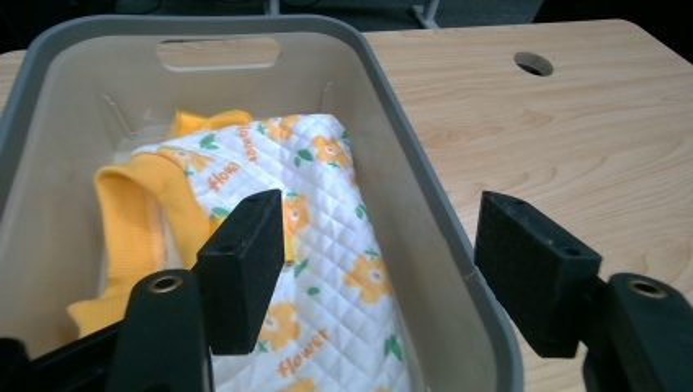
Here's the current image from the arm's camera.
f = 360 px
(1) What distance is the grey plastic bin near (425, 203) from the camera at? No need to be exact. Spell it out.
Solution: Eighteen centimetres
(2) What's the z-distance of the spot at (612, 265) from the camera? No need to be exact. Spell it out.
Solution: Twenty-seven centimetres
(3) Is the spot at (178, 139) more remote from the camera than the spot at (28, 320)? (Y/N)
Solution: Y
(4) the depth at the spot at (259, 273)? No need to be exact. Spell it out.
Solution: Eight centimetres
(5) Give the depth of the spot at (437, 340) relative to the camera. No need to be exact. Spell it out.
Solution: Eighteen centimetres
